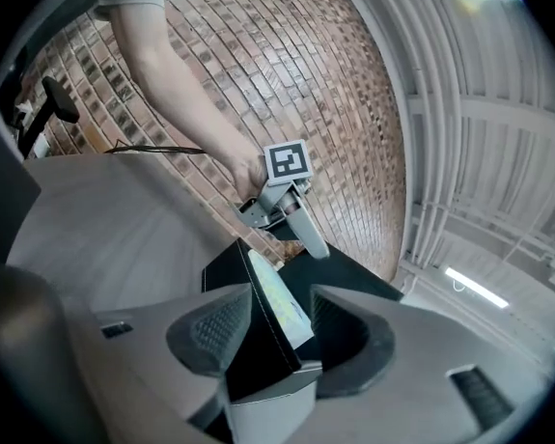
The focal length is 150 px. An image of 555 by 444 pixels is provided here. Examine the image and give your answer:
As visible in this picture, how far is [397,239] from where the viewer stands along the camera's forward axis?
1.963m

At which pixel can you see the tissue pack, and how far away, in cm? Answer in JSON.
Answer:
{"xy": [283, 303], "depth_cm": 13.7}

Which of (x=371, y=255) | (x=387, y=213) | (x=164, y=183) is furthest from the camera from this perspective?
(x=371, y=255)

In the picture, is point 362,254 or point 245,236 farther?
point 362,254

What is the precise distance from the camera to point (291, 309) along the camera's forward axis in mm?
141

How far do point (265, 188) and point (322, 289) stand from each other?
15.3cm

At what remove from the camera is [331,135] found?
2.206 ft

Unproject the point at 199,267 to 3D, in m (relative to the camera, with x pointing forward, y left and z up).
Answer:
(0.235, 0.138, -0.083)

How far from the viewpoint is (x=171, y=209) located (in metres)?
0.283

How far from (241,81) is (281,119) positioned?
22.0 cm

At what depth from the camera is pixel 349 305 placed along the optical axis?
72 mm

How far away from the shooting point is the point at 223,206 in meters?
0.575

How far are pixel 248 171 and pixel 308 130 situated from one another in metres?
0.553

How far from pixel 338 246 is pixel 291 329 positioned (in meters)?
1.095

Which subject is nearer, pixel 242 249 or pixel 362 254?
pixel 242 249

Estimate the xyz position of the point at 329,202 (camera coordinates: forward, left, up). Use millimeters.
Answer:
(852, -319, 119)

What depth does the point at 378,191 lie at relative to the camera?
1.111 meters

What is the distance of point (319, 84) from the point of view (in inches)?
20.69
